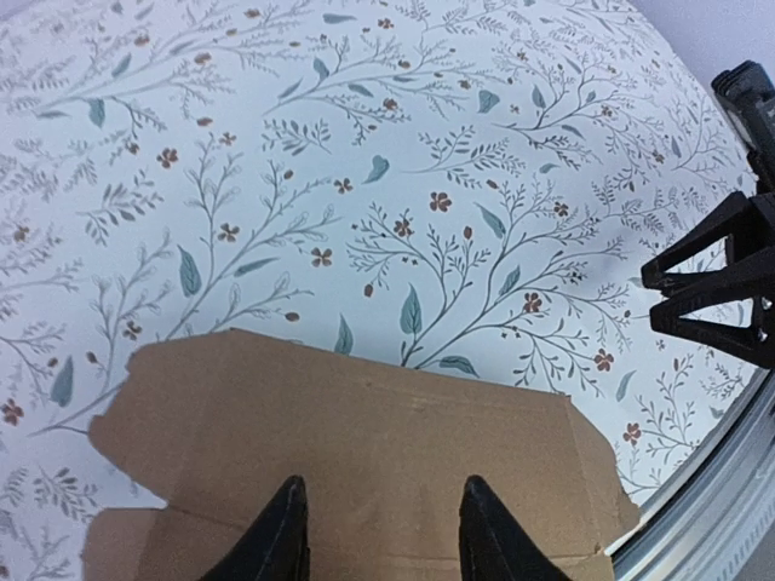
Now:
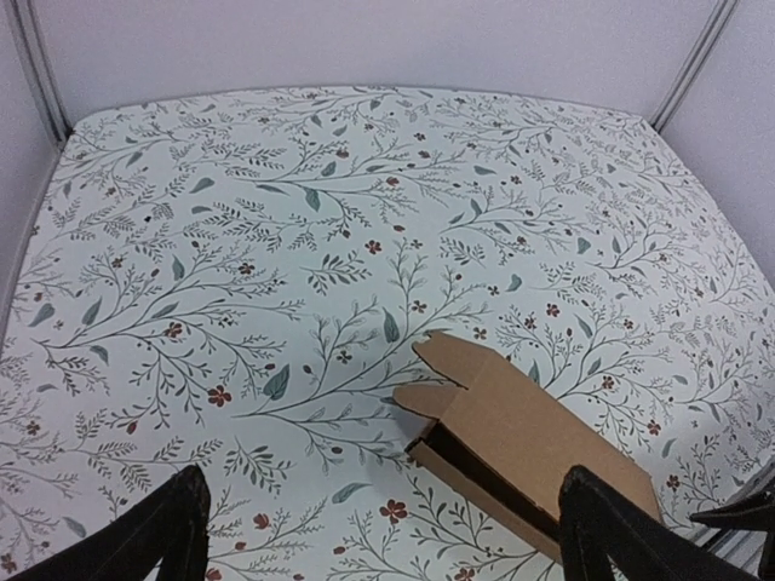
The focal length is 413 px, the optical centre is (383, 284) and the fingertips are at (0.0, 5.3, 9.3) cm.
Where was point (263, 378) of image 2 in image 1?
[48, 379]
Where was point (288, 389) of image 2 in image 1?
[75, 389]
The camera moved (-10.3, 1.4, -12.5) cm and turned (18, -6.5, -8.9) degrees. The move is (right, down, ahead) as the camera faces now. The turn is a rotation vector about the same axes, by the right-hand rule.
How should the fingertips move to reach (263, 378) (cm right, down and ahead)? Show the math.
In image 1: (48, 379)
Lens distortion: too large to triangulate
Depth by eye ≈ 32.1 cm
Right of the camera ≈ -9.8 cm
Down from the camera ≈ 7.7 cm
Offset = (right, down, depth) - fingertips = (-9.8, 7.7, 32.1) - (0.0, 5.3, 9.3) = (-9.8, 2.4, 22.8) cm
Would closing now pinch that exact spot? no
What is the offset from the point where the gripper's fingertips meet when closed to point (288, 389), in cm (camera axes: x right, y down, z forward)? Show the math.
In image 1: (75, 389)
Lens distortion: too large to triangulate
Depth by eye ≈ 32.0 cm
Right of the camera ≈ -7.7 cm
Down from the camera ≈ 8.5 cm
Offset = (right, down, depth) - fingertips = (-7.7, 8.5, 32.0) - (0.0, 5.3, 9.3) = (-7.7, 3.2, 22.7) cm
Would closing now pinch that exact spot? no
